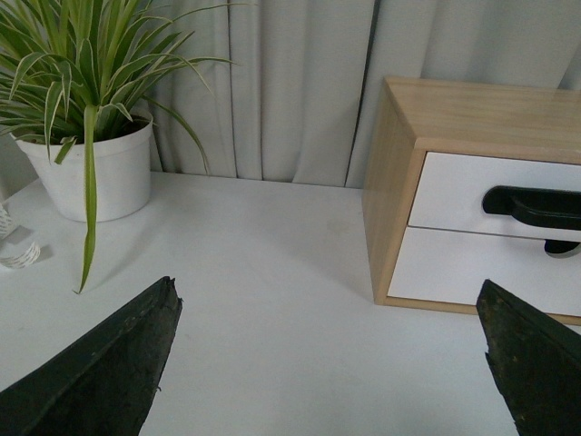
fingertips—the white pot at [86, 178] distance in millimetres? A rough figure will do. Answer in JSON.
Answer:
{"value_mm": 386}
